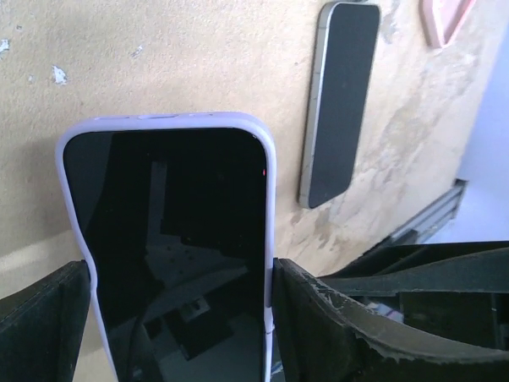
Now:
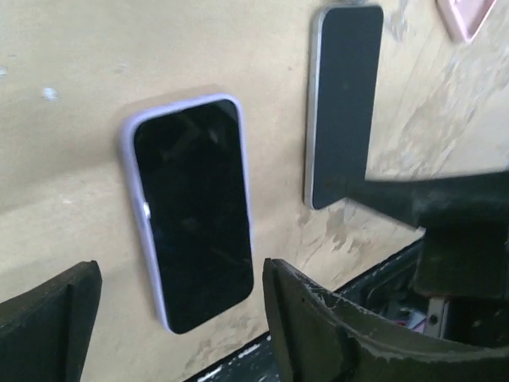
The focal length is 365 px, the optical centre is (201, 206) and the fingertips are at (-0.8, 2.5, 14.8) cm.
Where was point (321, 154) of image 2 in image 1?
[319, 152]
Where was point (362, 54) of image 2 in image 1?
[360, 53]
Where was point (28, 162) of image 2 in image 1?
[30, 155]
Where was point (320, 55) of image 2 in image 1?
[326, 51]
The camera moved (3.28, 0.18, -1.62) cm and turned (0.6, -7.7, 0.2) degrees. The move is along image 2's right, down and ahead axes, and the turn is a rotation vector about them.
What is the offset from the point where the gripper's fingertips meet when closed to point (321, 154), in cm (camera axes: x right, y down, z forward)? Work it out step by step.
In image 1: (319, 152)
Lens distortion: small
Corrected for the turn = (319, 152) rotated by (-0.6, 7.7, -0.2) degrees = (376, 153)
Disparity in x = 376 − 321 = 55 px
Pixels from centre = 376 − 201 = 175 px
Depth = (focal length × move right − pixels from centre × move ahead) / disparity = (365 × 3.28 − 175 × (-1.62)) / 55 = (1197.2 − (-283.5)) / 55 = 1480.7 / 55 = 26.9 cm
Right of the camera = (x − centre x) × depth / focal length = (321 − 201) × 26.9 / 365 = 8.8 cm
Down from the camera = (y − centre y) × depth / focal length = (154 − 206) × 26.9 / 365 = -3.8 cm
From the fingertips = (right, down, depth) − fingertips = (8.8, -3.8, 26.9) − (-0.8, 2.5, 14.8) = (9.6, -6.3, 12.1) cm
Between the fingers? no
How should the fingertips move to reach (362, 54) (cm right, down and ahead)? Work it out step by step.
In image 1: (360, 53)
Lens distortion: small
Corrected for the turn = (360, 53) rotated by (-0.6, 7.7, -0.2) degrees = (421, 46)
Disparity in x = 421 − 362 = 59 px
Pixels from centre = 421 − 201 = 220 px
Depth = (focal length × move right − pixels from centre × move ahead) / disparity = (365 × 3.28 − 220 × (-1.62)) / 59 = (1197.2 − (-356.4)) / 59 = 1553.6 / 59 = 26.3 cm
Right of the camera ≈ 11.8 cm
Down from the camera ≈ -11.1 cm
From the fingertips = (right, down, depth) − fingertips = (11.8, -11.1, 26.3) − (-0.8, 2.5, 14.8) = (12.6, -13.6, 11.5) cm
Between the fingers? no
